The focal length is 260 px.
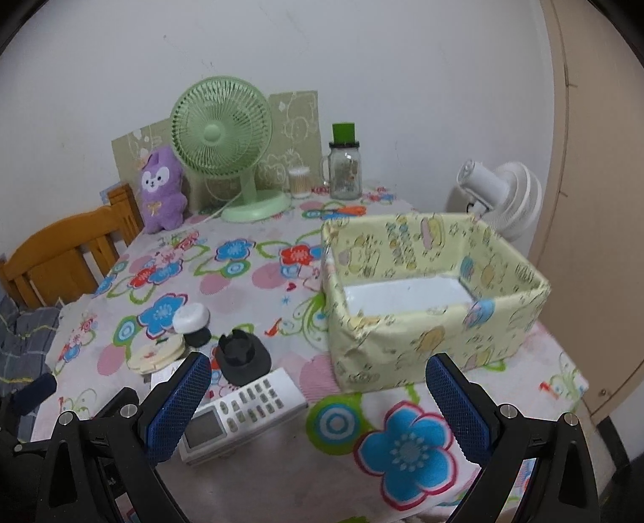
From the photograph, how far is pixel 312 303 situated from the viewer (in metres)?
0.319

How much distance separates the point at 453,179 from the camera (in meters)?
0.791

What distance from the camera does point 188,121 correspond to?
0.395 m

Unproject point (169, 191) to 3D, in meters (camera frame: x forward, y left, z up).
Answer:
(0.549, 0.375, 0.181)

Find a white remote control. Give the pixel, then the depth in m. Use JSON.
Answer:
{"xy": [244, 412], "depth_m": 0.181}

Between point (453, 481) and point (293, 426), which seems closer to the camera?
point (453, 481)

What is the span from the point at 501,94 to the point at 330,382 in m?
1.067

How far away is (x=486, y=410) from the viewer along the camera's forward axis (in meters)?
0.060

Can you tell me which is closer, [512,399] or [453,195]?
[512,399]

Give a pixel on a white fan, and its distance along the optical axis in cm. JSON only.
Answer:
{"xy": [506, 199], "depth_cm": 61.8}

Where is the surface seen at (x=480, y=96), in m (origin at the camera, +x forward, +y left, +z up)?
(0.636, -0.539, 0.580)

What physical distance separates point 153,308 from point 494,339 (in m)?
0.427

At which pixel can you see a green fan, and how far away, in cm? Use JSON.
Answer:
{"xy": [231, 161], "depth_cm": 45.4}

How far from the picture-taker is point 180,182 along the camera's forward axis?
0.572 metres

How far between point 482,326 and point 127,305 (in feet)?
1.549

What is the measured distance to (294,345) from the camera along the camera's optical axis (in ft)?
0.865

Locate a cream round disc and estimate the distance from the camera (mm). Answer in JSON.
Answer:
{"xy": [156, 354], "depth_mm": 218}

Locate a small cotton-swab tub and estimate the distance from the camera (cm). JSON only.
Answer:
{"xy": [299, 182], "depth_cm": 63.6}

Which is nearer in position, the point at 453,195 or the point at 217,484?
the point at 217,484

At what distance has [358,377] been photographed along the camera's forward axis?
0.183m

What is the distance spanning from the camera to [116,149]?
517mm

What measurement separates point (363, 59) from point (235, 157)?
464 millimetres

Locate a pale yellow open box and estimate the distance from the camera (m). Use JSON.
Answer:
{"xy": [430, 296], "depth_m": 0.300}
